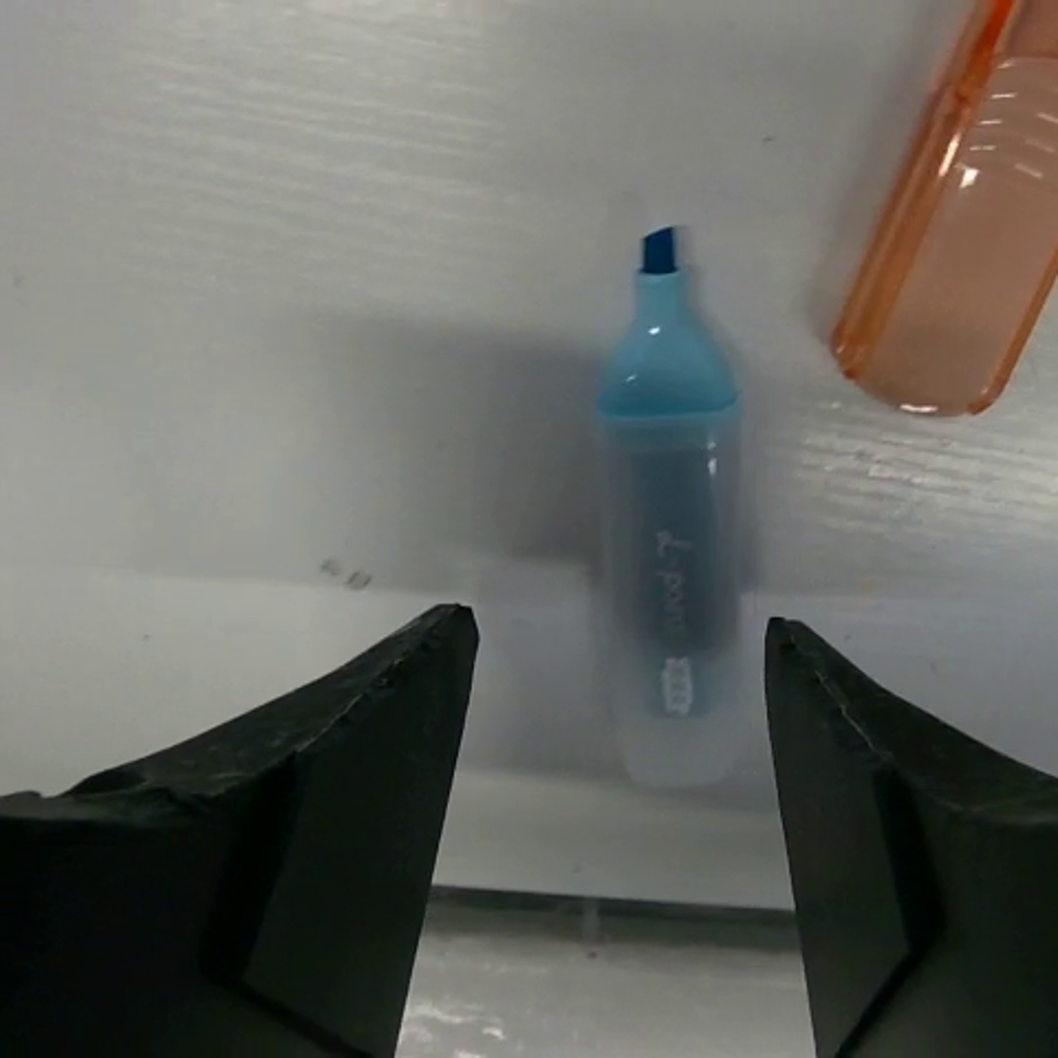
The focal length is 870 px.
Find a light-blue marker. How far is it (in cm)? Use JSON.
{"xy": [671, 397], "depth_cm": 13.1}
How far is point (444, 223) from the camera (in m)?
0.127
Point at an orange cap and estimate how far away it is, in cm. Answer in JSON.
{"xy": [1048, 76], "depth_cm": 11.0}
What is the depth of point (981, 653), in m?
0.171
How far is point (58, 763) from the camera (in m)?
0.177
